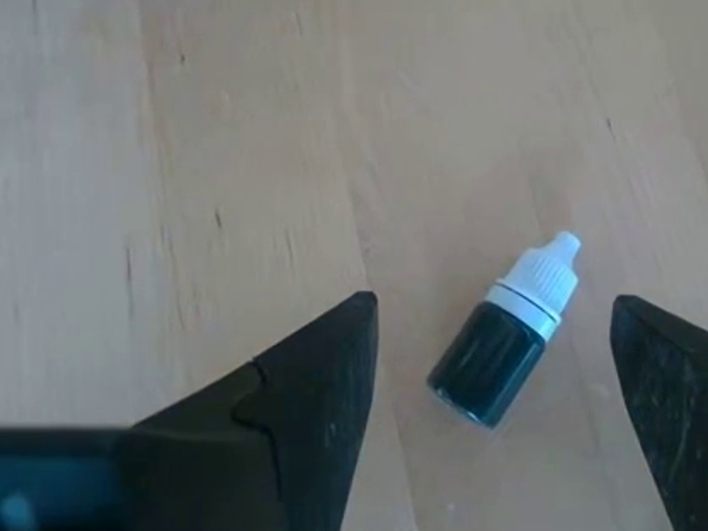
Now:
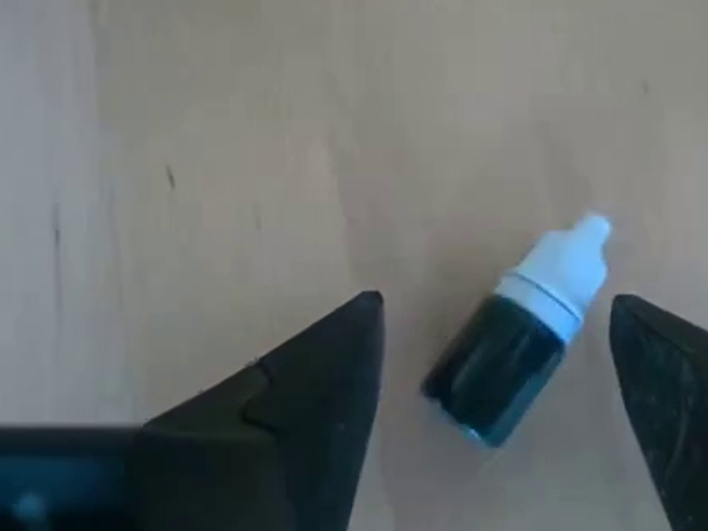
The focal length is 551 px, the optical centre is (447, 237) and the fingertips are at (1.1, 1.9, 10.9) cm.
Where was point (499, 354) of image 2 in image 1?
[490, 351]
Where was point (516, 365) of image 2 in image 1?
[504, 360]
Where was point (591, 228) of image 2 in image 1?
[563, 245]
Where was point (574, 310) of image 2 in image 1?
[552, 313]
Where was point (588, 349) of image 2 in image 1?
[568, 347]
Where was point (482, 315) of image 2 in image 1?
[475, 318]
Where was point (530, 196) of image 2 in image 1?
[513, 218]
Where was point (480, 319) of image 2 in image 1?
[474, 321]
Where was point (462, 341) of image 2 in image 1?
[461, 340]
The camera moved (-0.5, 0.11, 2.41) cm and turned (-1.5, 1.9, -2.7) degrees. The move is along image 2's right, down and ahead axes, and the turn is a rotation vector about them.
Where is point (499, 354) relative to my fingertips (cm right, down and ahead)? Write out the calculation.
In image 1: (490, 351)
Lens distortion: small
Corrected for the turn = (490, 351) rotated by (1.5, -1.9, 2.7) degrees = (466, 337)
Shift in x = 466 - 499 = -33 px
Pixels from centre = 466 - 447 = 19 px
Depth = (focal length · move right - pixels from centre · move ahead) / shift = (551 · (-0.5) - 19 · 2.41) / (-33) = (-275.5 - 45.79) / (-33) = -321.29 / (-33) = 9.7 cm
Right of the camera = (x - centre x) · depth / focal length = (499 - 447) · 9.7 / 551 = 0.9 cm
Down from the camera = (y - centre y) · depth / focal length = (354 - 237) · 9.7 / 551 = 2.1 cm
Offset = (right, down, depth) - fingertips = (0.9, 2.1, 9.7) - (1.1, 1.9, 10.9) = (-0.2, 0.2, -1.2) cm
Is that point where the fingertips would close? yes
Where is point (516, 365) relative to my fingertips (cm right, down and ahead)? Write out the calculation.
In image 1: (504, 360)
Lens distortion: small
Corrected for the turn = (504, 360) rotated by (1.5, -1.9, 2.7) degrees = (480, 347)
Shift in x = 480 - 516 = -36 px
Pixels from centre = 480 - 447 = 33 px
Depth = (focal length · move right - pixels from centre · move ahead) / shift = (551 · (-0.5) - 33 · 2.41) / (-36) = (-275.5 - 79.53) / (-36) = -355.03 / (-36) = 9.9 cm
Right of the camera = (x - centre x) · depth / focal length = (516 - 447) · 9.9 / 551 = 1.2 cm
Down from the camera = (y - centre y) · depth / focal length = (365 - 237) · 9.9 / 551 = 2.3 cm
Offset = (right, down, depth) - fingertips = (1.2, 2.3, 9.9) - (1.1, 1.9, 10.9) = (0.1, 0.4, -1.0) cm
Is that point where the fingertips would close? yes
